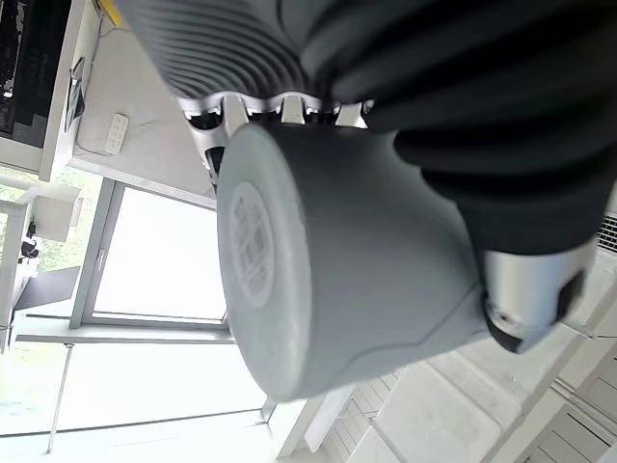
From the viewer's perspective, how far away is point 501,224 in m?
0.060

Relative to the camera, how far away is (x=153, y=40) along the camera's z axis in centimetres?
7.0

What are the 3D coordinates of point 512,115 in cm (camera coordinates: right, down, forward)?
(3.1, -2.1, 4.7)

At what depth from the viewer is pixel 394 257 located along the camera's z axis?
74 millimetres

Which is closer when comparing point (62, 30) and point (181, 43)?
point (181, 43)

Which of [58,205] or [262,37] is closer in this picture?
[262,37]

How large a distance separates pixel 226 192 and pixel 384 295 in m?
0.068

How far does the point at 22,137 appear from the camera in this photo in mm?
1046

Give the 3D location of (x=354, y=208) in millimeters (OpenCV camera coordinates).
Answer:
(10, -10, 73)

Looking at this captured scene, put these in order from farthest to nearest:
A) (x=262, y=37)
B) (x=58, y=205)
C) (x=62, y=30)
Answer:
1. (x=58, y=205)
2. (x=62, y=30)
3. (x=262, y=37)

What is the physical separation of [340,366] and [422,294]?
0.028 metres

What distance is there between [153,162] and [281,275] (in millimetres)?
1922

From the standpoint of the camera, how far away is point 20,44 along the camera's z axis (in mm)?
942

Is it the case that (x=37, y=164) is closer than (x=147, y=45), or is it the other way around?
(x=147, y=45)

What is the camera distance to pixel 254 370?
0.097 metres

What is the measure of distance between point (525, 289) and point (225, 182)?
0.317 ft

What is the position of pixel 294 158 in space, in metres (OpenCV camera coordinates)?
(-0.005, -0.023, 0.075)

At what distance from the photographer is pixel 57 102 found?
3.348ft

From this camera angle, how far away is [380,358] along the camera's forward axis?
0.081 m

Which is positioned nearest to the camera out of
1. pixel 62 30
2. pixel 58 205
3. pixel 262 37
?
pixel 262 37

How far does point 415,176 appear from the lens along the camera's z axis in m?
0.081

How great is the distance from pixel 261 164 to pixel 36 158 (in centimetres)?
143.1

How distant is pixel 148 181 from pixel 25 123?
0.712 m
